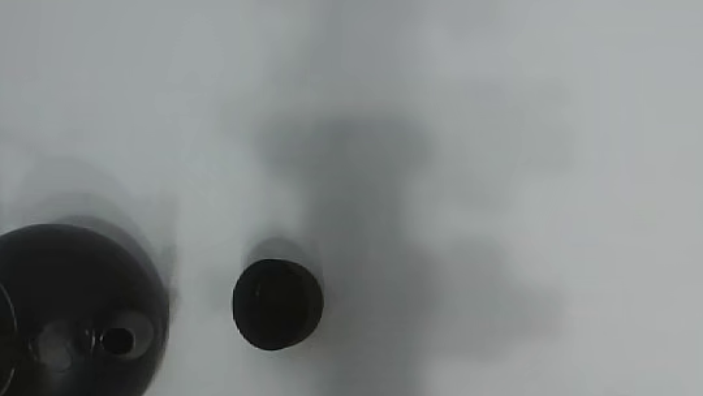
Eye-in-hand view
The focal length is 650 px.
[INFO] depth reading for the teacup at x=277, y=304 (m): 0.32
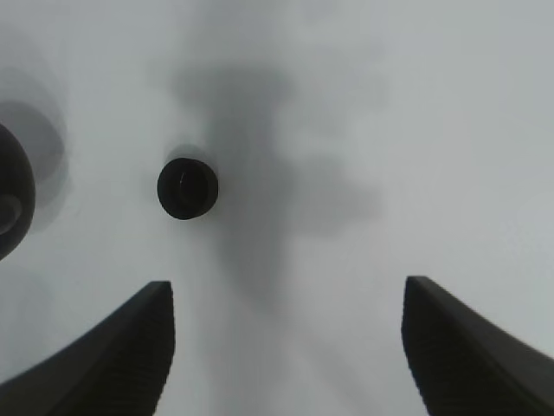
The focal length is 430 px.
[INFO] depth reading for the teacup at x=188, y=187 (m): 0.32
